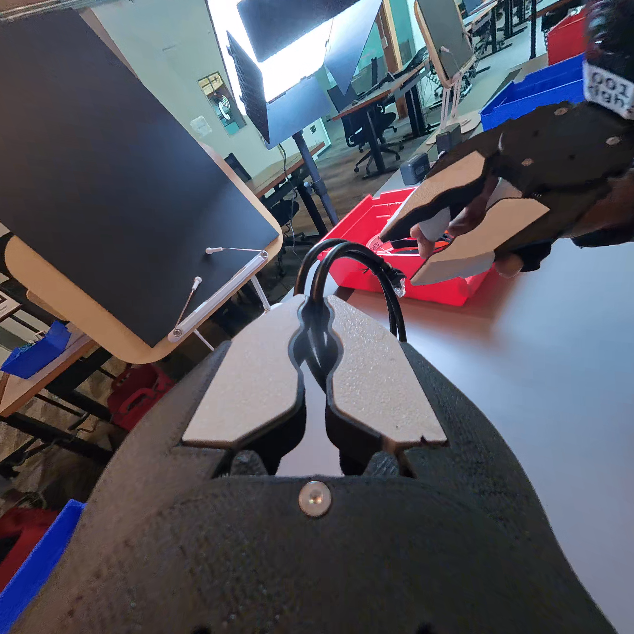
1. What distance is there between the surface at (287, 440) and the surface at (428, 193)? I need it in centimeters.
21.2
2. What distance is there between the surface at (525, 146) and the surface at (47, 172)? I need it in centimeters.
54.7
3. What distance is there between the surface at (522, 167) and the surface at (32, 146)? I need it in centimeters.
56.7
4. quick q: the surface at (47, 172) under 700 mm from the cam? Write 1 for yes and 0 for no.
1
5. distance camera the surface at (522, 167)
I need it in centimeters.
18.2
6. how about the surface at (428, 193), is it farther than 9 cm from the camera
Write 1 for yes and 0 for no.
1
